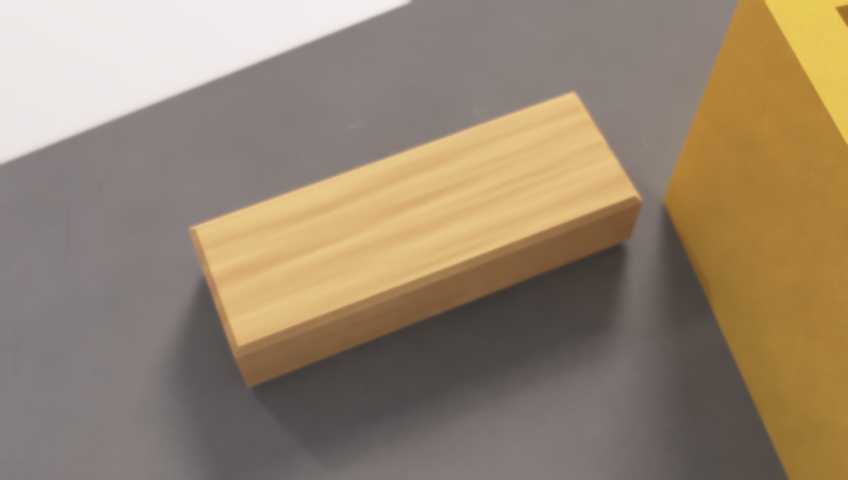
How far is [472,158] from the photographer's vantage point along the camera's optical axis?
0.223 metres

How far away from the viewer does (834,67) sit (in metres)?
0.165

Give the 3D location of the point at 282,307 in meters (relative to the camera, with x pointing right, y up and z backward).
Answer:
(-0.029, -0.014, -0.206)

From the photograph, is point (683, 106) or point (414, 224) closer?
point (414, 224)

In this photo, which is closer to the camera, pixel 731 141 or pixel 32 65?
pixel 731 141

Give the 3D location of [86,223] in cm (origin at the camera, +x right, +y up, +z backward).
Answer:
(-8.0, 0.4, -23.8)

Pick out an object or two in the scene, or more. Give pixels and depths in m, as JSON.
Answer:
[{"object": "block", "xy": [413, 236], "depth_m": 0.214}]

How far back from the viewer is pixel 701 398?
0.216 meters

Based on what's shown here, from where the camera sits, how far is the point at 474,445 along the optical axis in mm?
211

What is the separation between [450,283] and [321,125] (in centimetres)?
6.2

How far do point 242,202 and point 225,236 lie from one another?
0.028m

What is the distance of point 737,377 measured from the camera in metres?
0.218

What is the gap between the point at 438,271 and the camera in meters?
0.210

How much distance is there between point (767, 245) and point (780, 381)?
2.9 centimetres

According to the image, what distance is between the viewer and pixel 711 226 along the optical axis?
8.51 inches

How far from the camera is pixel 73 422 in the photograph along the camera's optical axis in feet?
0.703

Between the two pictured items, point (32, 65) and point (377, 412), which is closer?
point (377, 412)

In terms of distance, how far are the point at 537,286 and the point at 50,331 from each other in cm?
11.0
